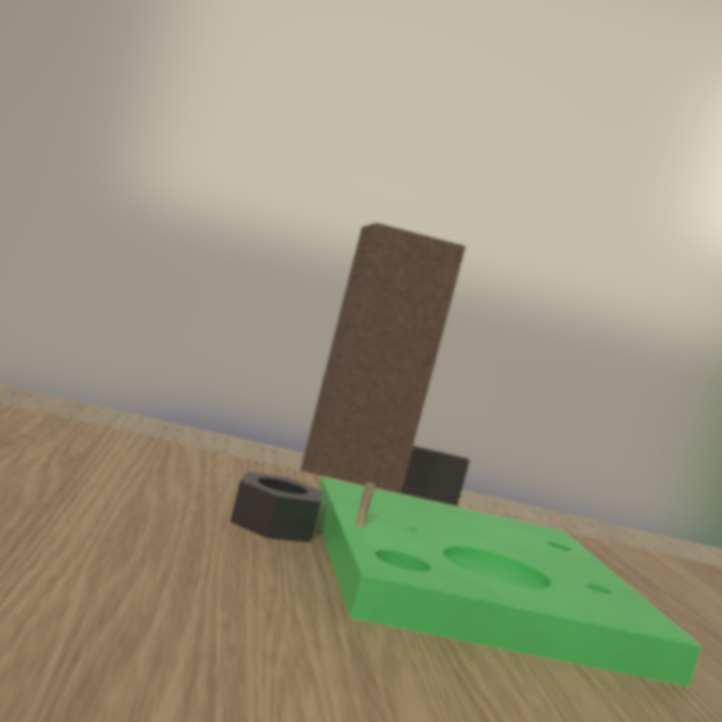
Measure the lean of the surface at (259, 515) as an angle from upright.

about 0°

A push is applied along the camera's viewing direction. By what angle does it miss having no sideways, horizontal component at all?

about 86°

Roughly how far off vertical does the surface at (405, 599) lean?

about 0°

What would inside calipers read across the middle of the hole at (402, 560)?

about 2 cm

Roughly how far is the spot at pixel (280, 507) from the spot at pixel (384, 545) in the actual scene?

about 5 cm

